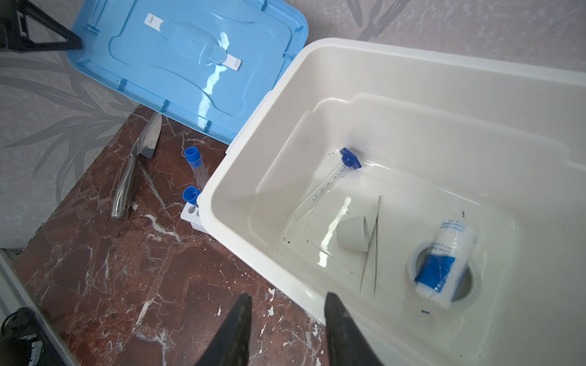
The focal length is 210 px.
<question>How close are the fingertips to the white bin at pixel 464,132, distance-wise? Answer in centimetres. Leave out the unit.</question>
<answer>25.4</answer>
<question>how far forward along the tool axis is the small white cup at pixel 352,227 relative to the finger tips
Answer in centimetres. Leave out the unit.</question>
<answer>16.0</answer>
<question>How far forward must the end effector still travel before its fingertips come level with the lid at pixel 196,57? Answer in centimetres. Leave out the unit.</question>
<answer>33.2</answer>
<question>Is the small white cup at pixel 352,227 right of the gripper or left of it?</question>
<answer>right</answer>
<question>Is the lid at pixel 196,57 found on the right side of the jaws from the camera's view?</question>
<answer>Nope</answer>
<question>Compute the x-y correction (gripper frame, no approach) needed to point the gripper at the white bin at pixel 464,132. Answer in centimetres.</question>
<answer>right 19.6; up 3.4</answer>
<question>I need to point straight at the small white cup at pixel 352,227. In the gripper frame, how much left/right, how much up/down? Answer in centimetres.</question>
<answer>right 9.3; down 8.6</answer>
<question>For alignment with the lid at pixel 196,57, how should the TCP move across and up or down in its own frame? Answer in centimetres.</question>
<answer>left 14.2; up 10.9</answer>
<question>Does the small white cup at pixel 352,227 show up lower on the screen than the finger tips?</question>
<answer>Nope</answer>
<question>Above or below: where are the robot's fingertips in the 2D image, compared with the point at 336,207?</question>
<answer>Below</answer>
